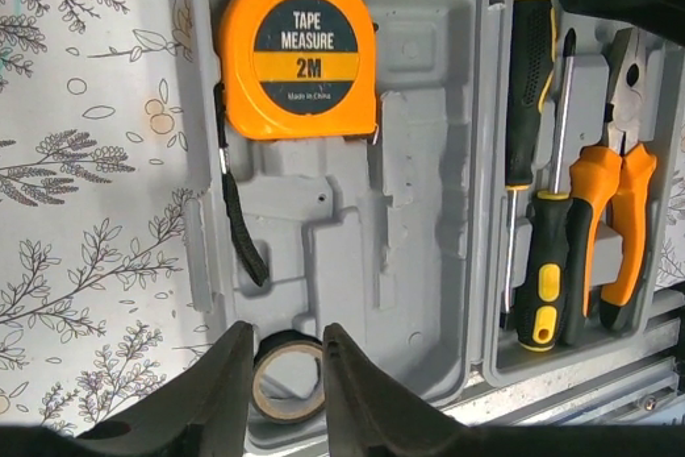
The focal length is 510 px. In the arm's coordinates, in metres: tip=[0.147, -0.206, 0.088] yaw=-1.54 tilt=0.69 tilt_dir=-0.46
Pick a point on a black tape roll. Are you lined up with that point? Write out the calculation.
Black tape roll: pixel (284, 412)
Spot straight below the gripper: (225, 269)
Error right in the picture ~ 0.022 m
Error up in the picture ~ -0.069 m
Picture right, in the arm's axes = (cos(yaw), sin(yaw)) = (cos(-1.54), sin(-1.54)) = (0.031, -1.000)
Picture up, in the arm's axes = (-sin(yaw), cos(yaw)) = (1.000, 0.031)
Move = error right * picture right + error up * picture up = 0.022 * (0.031, -1.000) + (-0.069) * (1.000, 0.031) = (-0.068, -0.024) m
New position = tip + move = (0.147, -0.206) + (-0.068, -0.024) = (0.079, -0.230) m
Distance to move = sqrt((-0.068)**2 + (-0.024)**2) = 0.072 m
Lined up (within 0.02 m)? 0.072 >= 0.02, so no
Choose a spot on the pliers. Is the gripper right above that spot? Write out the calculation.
Pliers: pixel (612, 173)
Spot straight below the gripper: (225, 269)
Error right in the picture ~ 0.193 m
Error up in the picture ~ 0.034 m
Picture right, in the arm's axes = (cos(yaw), sin(yaw)) = (cos(-1.54), sin(-1.54)) = (0.031, -1.000)
Picture up, in the arm's axes = (-sin(yaw), cos(yaw)) = (1.000, 0.031)
Move = error right * picture right + error up * picture up = 0.193 * (0.031, -1.000) + 0.034 * (1.000, 0.031) = (0.040, -0.192) m
New position = tip + move = (0.147, -0.206) + (0.040, -0.192) = (0.187, -0.398) m
Distance to move = sqrt(0.040**2 + (-0.192)**2) = 0.196 m
Lined up (within 0.02 m)? 0.196 >= 0.02, so no
